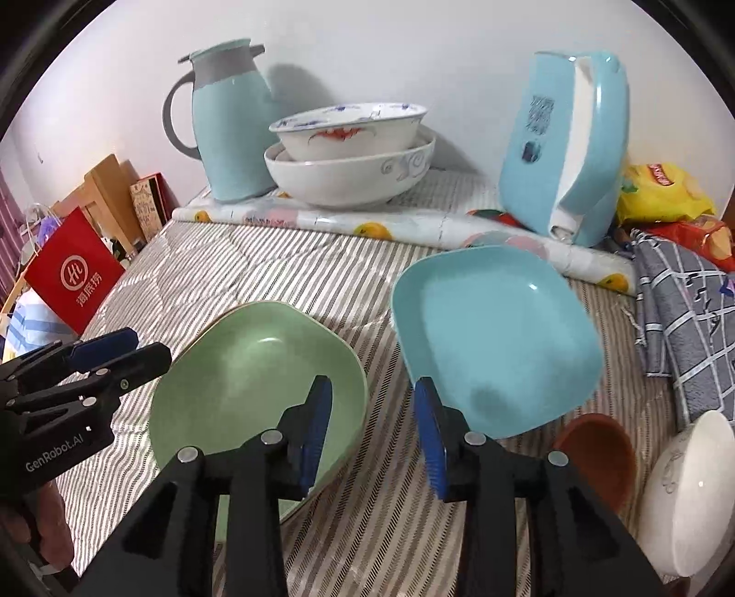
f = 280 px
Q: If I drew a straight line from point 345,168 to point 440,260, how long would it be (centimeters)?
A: 11.3cm
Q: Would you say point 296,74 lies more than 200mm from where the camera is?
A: Yes
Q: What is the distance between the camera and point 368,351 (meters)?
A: 0.200m
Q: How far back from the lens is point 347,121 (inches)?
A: 12.8in
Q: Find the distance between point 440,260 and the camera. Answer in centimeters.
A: 21.1cm
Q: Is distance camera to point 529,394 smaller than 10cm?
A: No
